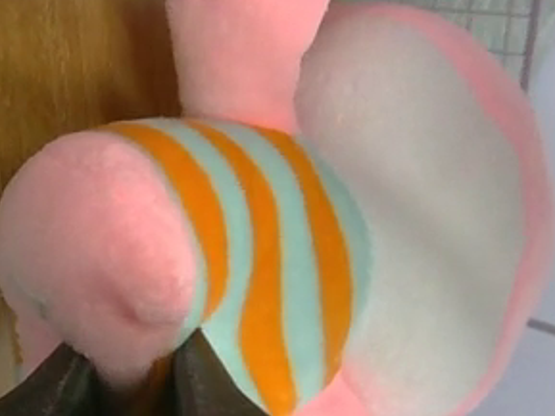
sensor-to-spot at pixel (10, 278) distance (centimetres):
13.0
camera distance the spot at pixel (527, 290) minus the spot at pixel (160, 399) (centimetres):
5.5
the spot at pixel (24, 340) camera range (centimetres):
13.7
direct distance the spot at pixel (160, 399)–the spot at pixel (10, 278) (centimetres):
3.5
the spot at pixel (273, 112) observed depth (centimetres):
17.0
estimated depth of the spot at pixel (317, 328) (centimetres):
16.1
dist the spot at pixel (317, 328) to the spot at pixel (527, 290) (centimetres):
5.3
